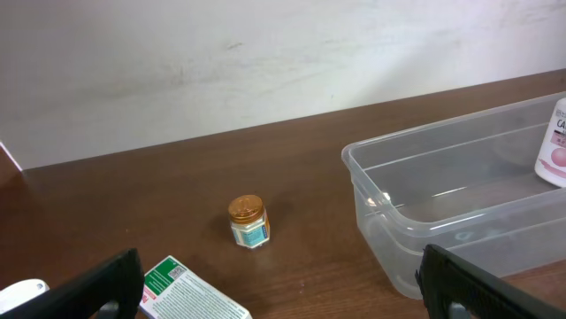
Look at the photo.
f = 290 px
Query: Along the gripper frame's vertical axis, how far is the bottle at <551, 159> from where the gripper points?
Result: 6.9 cm down
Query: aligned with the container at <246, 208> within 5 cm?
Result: no
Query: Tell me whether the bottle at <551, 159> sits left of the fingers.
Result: no
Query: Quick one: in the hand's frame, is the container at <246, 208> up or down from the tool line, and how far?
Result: 11.4 cm down
